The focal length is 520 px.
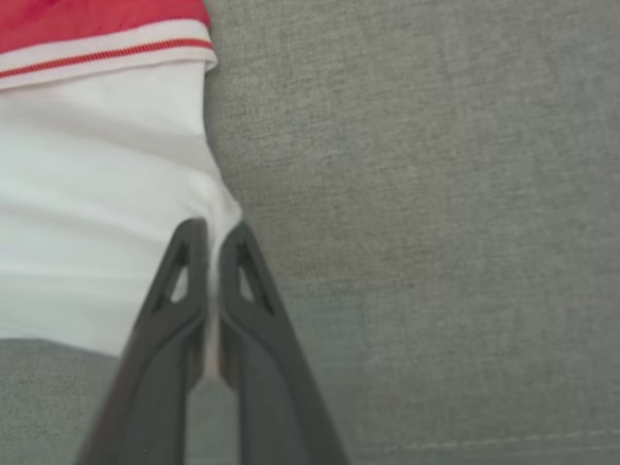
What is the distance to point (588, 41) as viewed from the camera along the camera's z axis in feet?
0.549

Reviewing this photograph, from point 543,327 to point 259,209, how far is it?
0.301 ft

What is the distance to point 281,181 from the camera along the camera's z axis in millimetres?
170

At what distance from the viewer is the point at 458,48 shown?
168 millimetres

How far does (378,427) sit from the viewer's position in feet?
0.564

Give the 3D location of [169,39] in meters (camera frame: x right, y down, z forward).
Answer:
(-0.045, -0.063, 0.162)

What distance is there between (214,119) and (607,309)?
132 millimetres

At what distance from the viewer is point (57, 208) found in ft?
0.485

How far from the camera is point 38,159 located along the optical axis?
148 millimetres

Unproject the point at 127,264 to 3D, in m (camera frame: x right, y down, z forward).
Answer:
(-0.052, 0.009, 0.144)

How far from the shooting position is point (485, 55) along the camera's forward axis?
168 mm

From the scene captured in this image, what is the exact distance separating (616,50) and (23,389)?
222 millimetres

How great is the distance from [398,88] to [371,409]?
101 mm

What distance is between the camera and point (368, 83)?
0.555ft

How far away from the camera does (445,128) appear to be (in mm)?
169

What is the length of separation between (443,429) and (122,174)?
0.125 metres

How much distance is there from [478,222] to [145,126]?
0.350 feet

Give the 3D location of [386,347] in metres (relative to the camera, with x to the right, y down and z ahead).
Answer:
(0.023, 0.036, 0.170)
